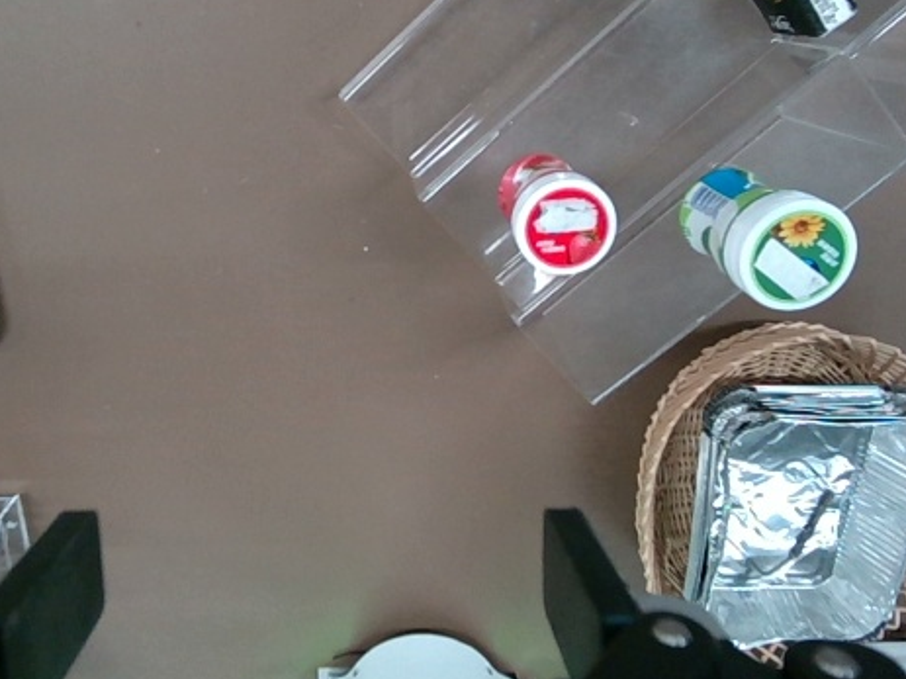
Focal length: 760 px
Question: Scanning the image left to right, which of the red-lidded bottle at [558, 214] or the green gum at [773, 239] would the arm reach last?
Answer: The green gum.

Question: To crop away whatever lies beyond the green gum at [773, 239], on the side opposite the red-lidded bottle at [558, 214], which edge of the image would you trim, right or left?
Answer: Right.

